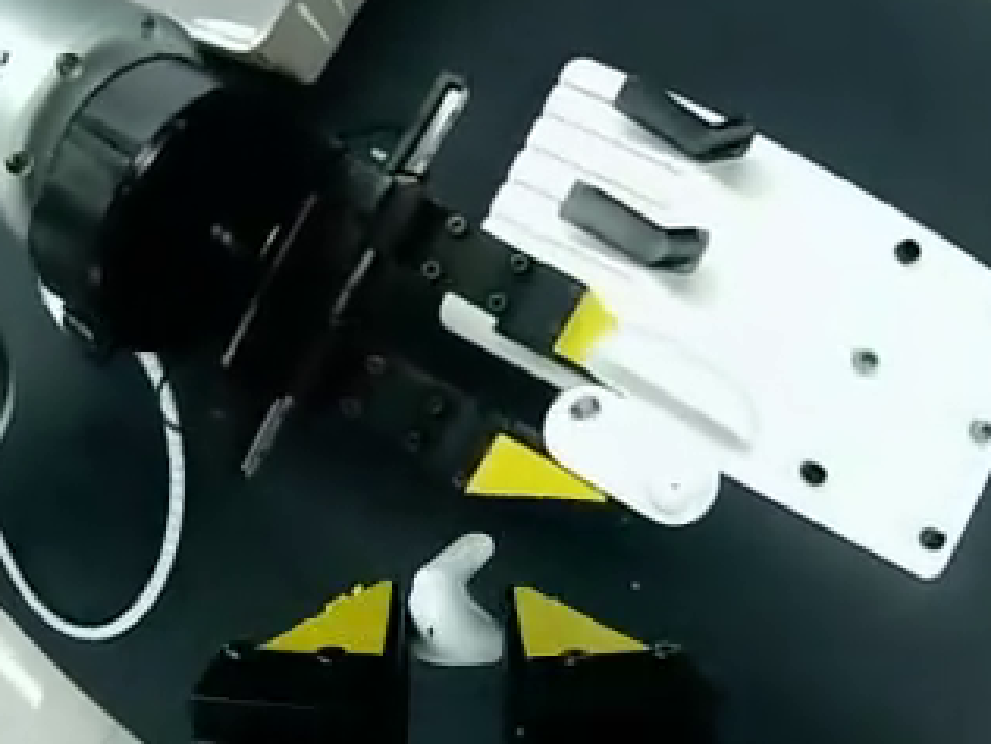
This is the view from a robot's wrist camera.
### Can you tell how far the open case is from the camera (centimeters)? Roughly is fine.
~16 centimeters

